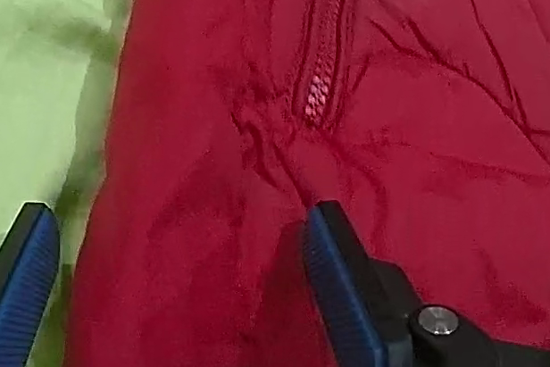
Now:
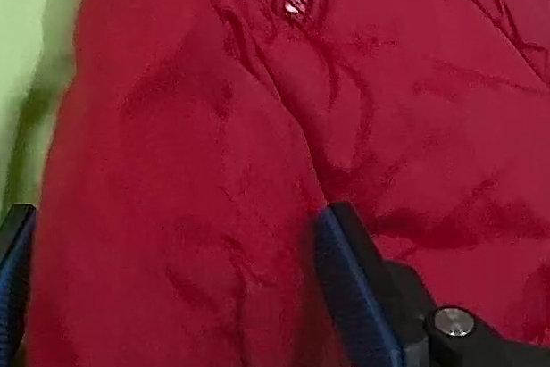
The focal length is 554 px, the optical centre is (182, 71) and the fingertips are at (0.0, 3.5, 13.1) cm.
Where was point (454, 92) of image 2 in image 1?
[460, 187]
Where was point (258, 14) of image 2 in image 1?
[278, 118]
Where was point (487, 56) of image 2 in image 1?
[495, 147]
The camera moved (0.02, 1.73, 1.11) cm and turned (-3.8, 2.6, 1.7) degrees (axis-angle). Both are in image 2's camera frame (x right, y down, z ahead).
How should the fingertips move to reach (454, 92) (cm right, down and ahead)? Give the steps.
Match in image 1: (460, 187)
Lens distortion: too large to triangulate
Depth ≈ 14.7 cm
Right of the camera ≈ 7.9 cm
Down from the camera ≈ 0.6 cm
From the fingertips = (right, down, depth) − fingertips = (7.9, 0.6, 14.7) − (0.0, 3.5, 13.1) = (7.9, -2.9, 1.6) cm
Between the fingers? no
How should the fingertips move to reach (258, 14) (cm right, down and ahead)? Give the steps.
Match in image 1: (278, 118)
Lens distortion: small
Without the rotation = (278, 118) rotated by (3.8, -2.6, -1.7) degrees = (253, 78)
Disparity in y = 78 − 14 = 64 px
Pixels from centre = 78 − 71 = 7 px
Depth = (focal length × move down − pixels from centre × move ahead) / disparity = (554 × 1.73 − 7 × 1.11) / 64 = (958.42 − 7.77) / 64 = 950.65 / 64 = 14.9 cm
Right of the camera = (x − centre x) × depth / focal length = (258 − 182) × 14.9 / 554 = 2.0 cm
Down from the camera = (y − centre y) × depth / focal length = (14 − 71) × 14.9 / 554 = -1.5 cm
From the fingertips = (right, down, depth) − fingertips = (2.0, -1.5, 14.9) − (0.0, 3.5, 13.1) = (2.0, -5.0, 1.8) cm
Between the fingers? no
